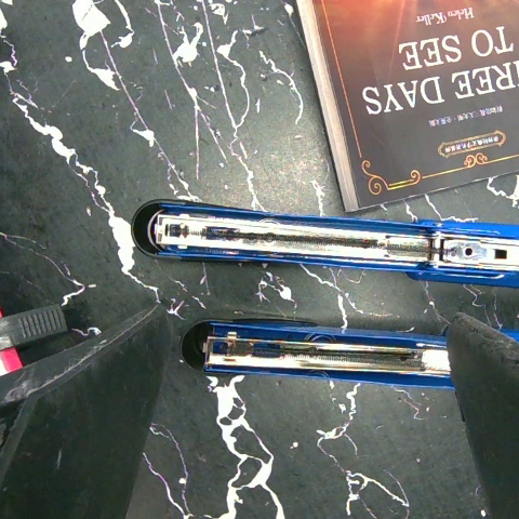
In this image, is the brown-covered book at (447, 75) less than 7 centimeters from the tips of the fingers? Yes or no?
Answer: No.
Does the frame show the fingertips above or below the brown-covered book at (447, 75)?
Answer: Below.
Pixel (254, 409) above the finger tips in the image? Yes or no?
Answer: No.
